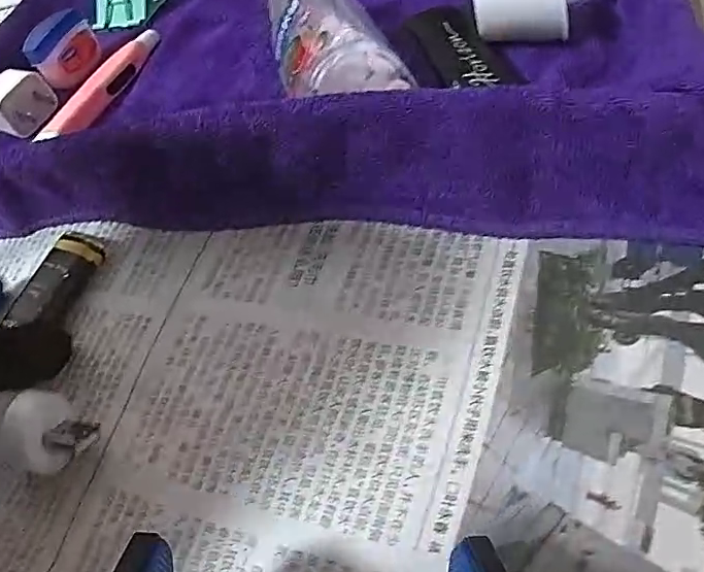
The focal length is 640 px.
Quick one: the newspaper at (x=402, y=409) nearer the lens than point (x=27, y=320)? Yep.
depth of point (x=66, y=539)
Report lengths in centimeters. The depth is 14.7 cm.
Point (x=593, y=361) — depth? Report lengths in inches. Point (x=593, y=361) sits about 5.6 in away.
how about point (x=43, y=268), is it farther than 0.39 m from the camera Nope.
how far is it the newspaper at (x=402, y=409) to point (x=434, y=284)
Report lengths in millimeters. ~36 mm
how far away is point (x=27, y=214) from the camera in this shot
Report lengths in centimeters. 22.1 cm, roughly.
